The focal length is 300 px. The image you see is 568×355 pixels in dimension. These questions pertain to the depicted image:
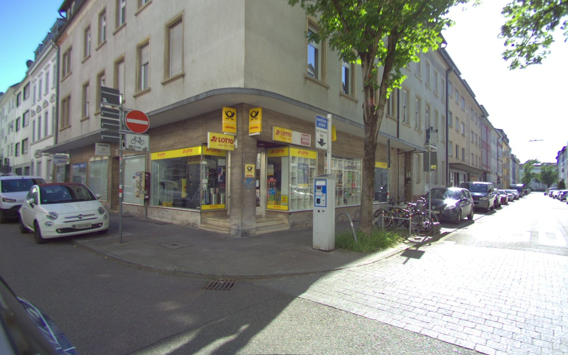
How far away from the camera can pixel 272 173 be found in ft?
32.8

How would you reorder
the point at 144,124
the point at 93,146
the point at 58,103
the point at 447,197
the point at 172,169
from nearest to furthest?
the point at 144,124, the point at 172,169, the point at 447,197, the point at 93,146, the point at 58,103

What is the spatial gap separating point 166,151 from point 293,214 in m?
5.20

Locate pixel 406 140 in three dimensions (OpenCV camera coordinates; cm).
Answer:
(640, -177, 1484)

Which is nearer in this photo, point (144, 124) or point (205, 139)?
point (144, 124)

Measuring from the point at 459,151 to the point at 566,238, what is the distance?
24.2m

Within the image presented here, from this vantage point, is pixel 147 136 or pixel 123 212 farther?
pixel 123 212

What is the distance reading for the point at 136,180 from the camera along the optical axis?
456 inches

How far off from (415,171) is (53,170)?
84.7ft

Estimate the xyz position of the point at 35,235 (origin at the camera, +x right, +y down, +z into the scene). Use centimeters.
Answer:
(-620, 145, 752)

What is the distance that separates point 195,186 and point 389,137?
29.8 ft

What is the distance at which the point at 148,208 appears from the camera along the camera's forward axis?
38.0 ft

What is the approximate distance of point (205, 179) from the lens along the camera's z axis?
9701 mm

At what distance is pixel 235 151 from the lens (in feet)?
33.0

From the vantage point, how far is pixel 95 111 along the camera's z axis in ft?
53.4

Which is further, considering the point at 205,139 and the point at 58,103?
the point at 58,103

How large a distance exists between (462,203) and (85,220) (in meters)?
13.8

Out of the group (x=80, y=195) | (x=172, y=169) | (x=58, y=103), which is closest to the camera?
(x=80, y=195)

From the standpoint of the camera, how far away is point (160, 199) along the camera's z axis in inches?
463

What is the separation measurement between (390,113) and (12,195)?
1783 cm

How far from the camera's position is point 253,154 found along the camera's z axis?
832 cm

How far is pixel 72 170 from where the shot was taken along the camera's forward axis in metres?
22.5

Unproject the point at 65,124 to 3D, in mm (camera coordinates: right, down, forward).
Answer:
(-14763, -3493, 20369)
